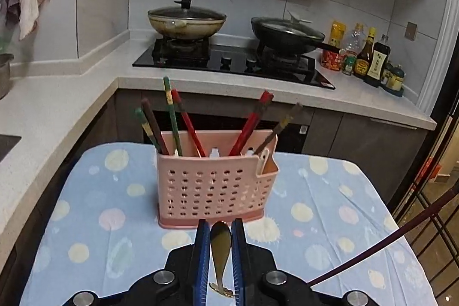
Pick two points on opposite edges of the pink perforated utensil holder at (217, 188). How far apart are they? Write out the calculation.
Physical size: about 17.6 cm
Edge pixels: (158, 180), (275, 177)
Size in the image = sqrt((275 - 158)^2 + (180 - 177)^2) = 117 px
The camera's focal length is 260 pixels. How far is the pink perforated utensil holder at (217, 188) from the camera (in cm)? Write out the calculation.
Distance = focal length * physical size / size in the image = 260 * 17.6 / 117 = 39.1 cm
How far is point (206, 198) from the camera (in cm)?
38.5
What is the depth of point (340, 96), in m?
0.875
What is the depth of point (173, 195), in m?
0.373
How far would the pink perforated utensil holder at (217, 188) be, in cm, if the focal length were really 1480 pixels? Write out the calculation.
Distance = focal length * physical size / size in the image = 1480 * 17.6 / 117 = 222.6 cm
